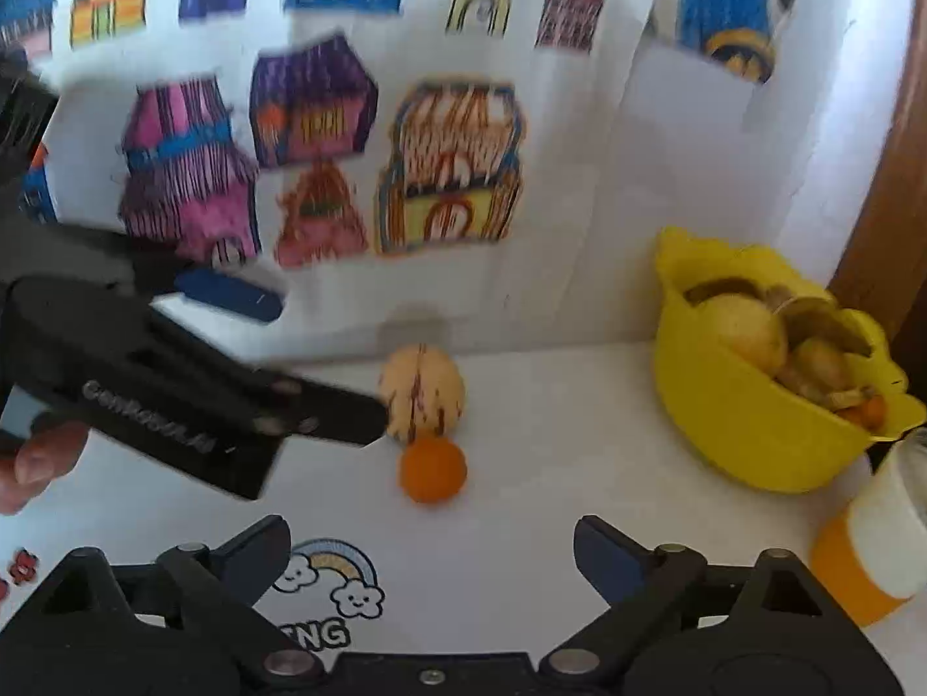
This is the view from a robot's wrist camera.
Hey, can you tell me if the small orange near (432, 468) is wider than 6 centimeters?
a. Yes b. No
Answer:
b
The yellow bowl near (760, 433) is the destination. Which way should the small orange near (432, 468) be pushed: left or right?
a. right b. left
Answer:
a
